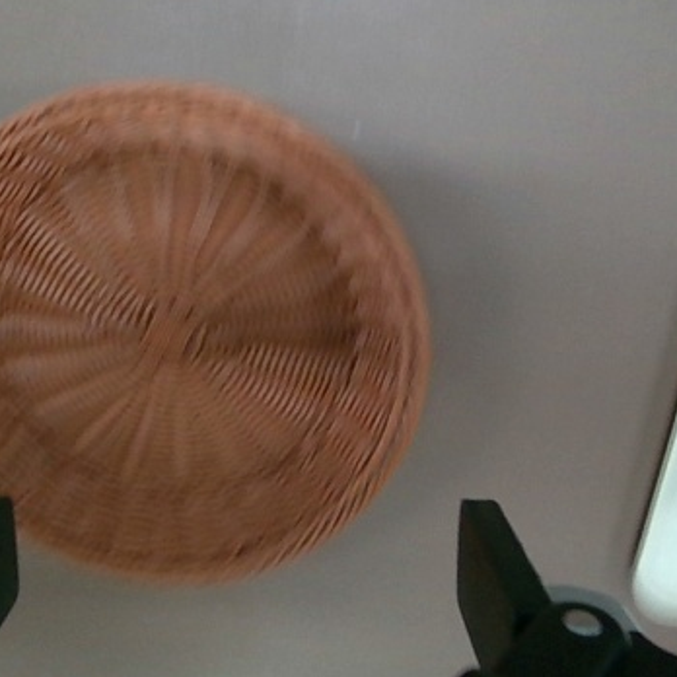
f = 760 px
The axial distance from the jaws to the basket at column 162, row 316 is twenty-nine centimetres.
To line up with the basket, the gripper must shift left.
